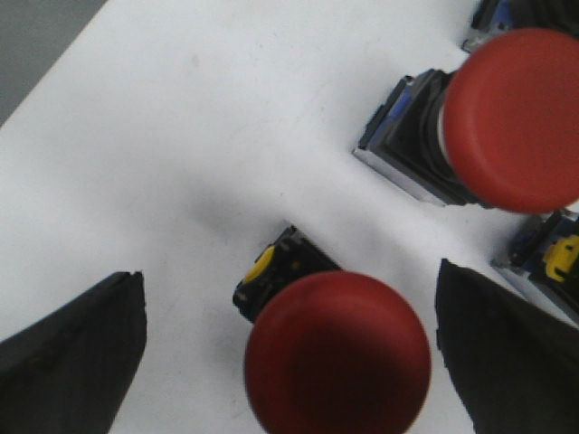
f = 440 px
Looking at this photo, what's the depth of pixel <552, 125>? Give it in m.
Around 0.092 m
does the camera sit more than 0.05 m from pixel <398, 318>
Yes
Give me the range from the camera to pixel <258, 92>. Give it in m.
Around 0.162 m
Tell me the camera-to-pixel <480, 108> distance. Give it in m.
Around 0.091 m
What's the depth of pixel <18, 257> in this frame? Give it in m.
Around 0.156 m
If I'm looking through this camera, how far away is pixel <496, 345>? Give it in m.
Around 0.088 m
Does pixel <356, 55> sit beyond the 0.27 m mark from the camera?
No
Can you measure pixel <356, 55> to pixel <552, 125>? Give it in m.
Around 0.086 m
